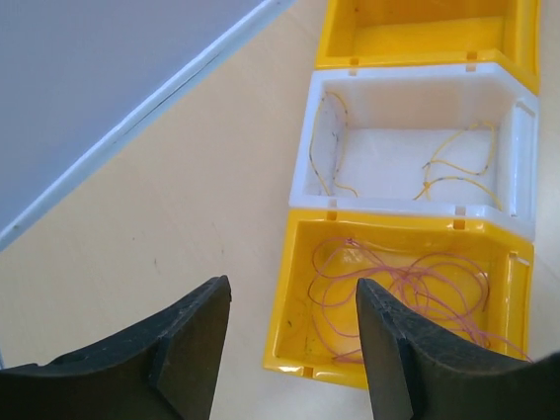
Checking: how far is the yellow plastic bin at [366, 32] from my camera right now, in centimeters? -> 40.3 centimeters
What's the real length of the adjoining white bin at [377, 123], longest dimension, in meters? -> 0.183 meters
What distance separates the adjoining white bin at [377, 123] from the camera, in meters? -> 0.361 meters
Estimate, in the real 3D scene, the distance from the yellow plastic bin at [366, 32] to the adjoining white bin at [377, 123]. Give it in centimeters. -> 11.7 centimeters
